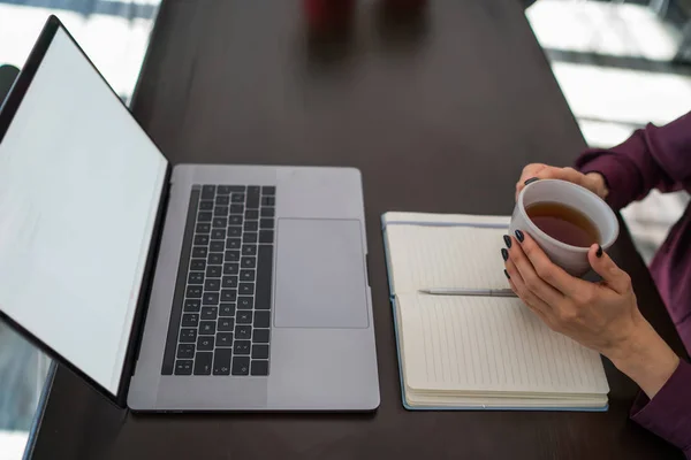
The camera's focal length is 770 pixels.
Work out how far the white ceramic cup is from the camera's viewpoint. (Unit: inches) Round it. Just the number.
31
How much length does the open notebook have (inches)? Round it. Just the number.
11
What's the as-the-crow-flies distance from the white pen located at (469, 292) to the lined notebook page located at (491, 347) (inches)? Round it. Just the number.
3
Give me the range from the camera to the open notebook. (Unit: inches) Round it. Just the number.
32
How wide is the white ceramic cup from the gripper's point of view (inches)? Round it. Just the number.
4
What length does the lined notebook page located at (491, 347) have (inches)? Round it. Just the number.
9
Depth estimate for the laptop keyboard, please. (Unit: inches) Round it. Just the number.
33
How far is the white pen from me, looking through this camera (inches)? Round it. Just the number.
34
